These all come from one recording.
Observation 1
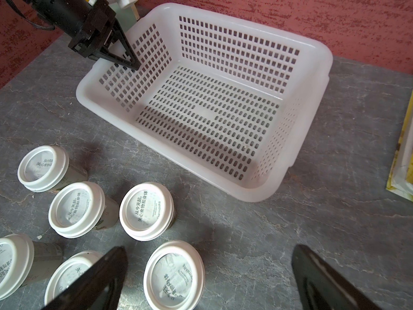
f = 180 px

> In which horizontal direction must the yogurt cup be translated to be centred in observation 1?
right
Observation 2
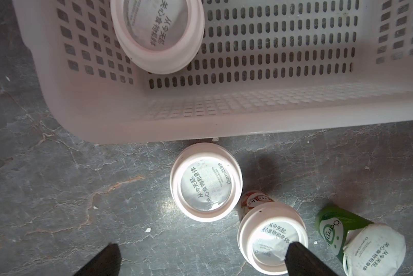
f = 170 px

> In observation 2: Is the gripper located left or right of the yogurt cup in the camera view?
left
